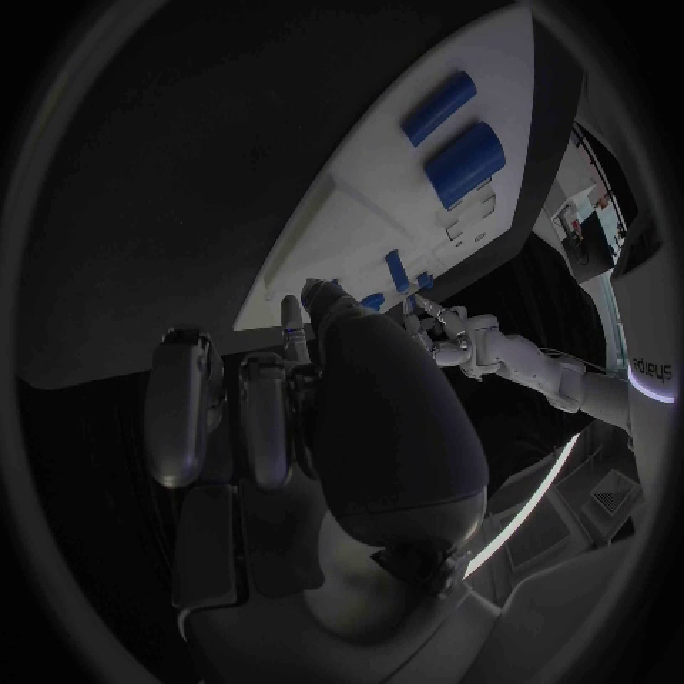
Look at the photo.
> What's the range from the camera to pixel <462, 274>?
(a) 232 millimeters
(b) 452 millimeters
(b) 452 millimeters
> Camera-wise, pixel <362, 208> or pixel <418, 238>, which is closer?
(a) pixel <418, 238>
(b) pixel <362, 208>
(b) pixel <362, 208>
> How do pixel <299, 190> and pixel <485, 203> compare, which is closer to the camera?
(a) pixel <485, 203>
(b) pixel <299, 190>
(b) pixel <299, 190>
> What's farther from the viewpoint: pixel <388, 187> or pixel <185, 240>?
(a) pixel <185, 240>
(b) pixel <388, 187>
(b) pixel <388, 187>
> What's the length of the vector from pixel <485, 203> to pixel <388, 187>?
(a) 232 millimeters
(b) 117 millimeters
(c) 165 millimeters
(b) 117 millimeters
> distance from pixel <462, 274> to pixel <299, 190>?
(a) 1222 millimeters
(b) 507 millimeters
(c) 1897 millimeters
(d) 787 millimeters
(b) 507 millimeters
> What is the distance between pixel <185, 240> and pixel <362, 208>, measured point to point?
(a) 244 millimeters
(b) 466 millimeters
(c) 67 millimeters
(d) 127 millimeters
(d) 127 millimeters
